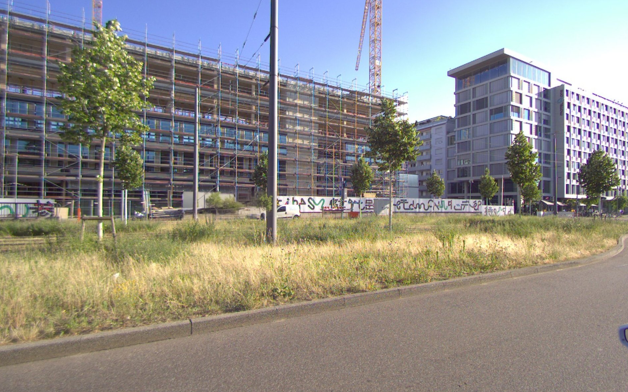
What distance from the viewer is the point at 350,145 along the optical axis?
5518 centimetres

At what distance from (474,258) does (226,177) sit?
41.7 metres

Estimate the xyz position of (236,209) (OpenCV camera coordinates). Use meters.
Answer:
(-9.34, 1.52, 39.21)

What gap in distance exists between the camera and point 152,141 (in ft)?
135

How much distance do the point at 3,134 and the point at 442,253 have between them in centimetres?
4384

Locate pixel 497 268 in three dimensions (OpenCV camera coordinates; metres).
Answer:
(3.83, 1.44, 6.76)

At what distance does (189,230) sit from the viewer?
39.8ft

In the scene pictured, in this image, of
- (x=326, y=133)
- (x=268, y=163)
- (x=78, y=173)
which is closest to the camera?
(x=268, y=163)

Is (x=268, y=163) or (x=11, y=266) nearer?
(x=11, y=266)

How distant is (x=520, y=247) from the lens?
866cm

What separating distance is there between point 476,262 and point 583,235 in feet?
30.3

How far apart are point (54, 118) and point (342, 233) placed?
3834 cm

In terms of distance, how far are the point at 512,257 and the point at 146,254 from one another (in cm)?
831

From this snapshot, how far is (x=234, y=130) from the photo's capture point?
149 ft

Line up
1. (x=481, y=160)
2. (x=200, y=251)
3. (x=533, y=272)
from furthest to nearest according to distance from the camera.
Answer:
(x=481, y=160)
(x=200, y=251)
(x=533, y=272)

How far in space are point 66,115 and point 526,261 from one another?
11974mm

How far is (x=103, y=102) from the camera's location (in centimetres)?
886

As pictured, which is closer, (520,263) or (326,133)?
(520,263)

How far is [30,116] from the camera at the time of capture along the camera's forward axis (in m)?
34.4

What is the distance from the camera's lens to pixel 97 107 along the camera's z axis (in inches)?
360

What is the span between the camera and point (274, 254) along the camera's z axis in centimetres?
842

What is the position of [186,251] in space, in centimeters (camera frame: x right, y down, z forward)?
(-335, 141, 860)

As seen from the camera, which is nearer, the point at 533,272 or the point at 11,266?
the point at 11,266
